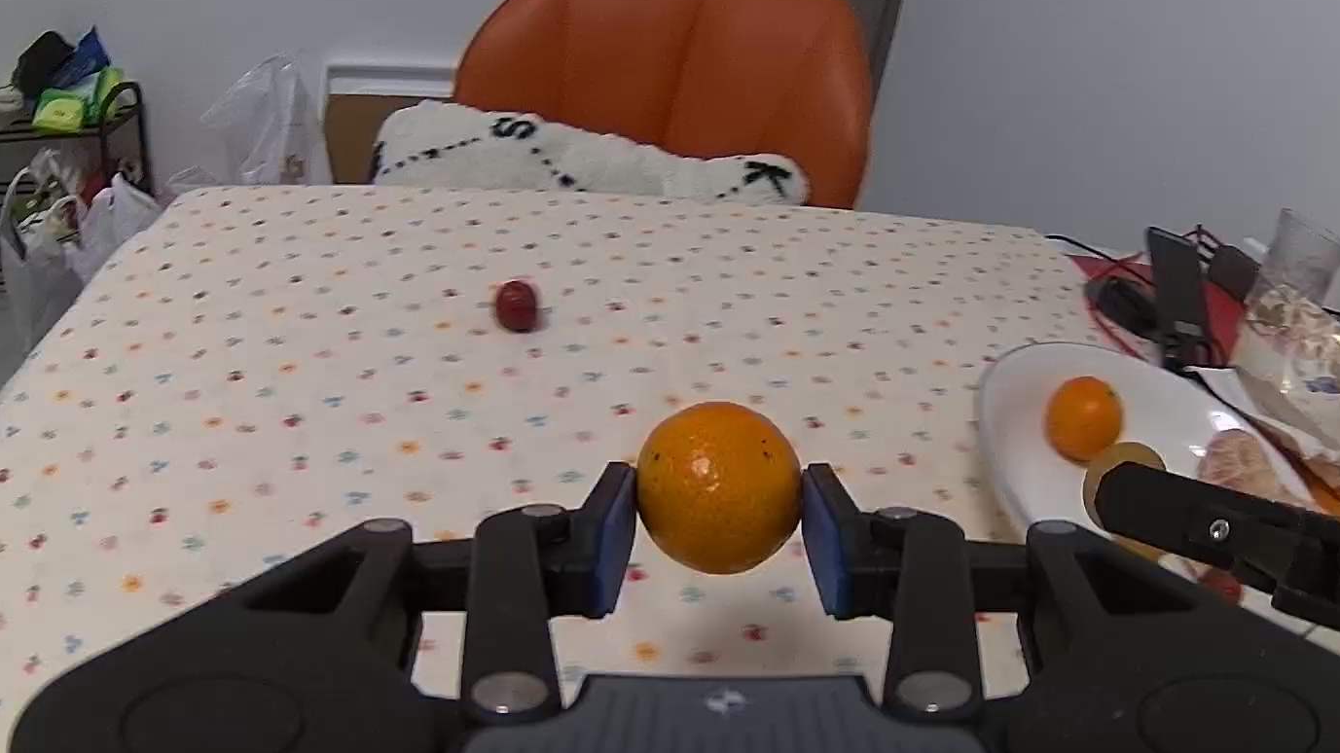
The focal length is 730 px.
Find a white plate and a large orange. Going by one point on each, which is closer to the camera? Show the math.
White plate: at (1170, 412), depth ≈ 34.2 cm
Large orange: at (716, 468), depth ≈ 14.1 cm
Compare the depths: 14.1 < 34.2
Closer: large orange
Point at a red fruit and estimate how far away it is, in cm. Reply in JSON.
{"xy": [516, 305], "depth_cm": 33.6}
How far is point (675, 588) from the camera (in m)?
0.232
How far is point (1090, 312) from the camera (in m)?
0.496
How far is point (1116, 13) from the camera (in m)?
1.038
